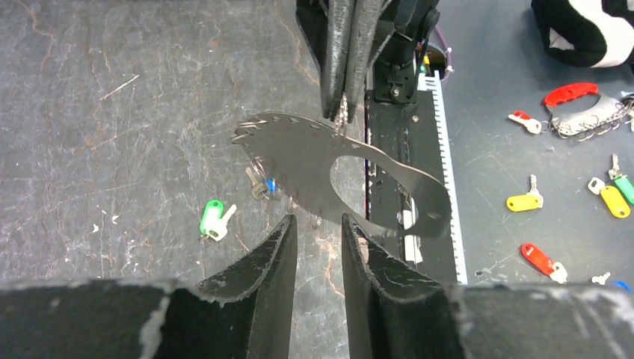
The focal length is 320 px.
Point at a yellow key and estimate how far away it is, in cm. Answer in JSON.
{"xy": [527, 202], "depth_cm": 46.2}
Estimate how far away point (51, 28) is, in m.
0.546
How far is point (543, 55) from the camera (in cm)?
60.2
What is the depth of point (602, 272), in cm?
43.2
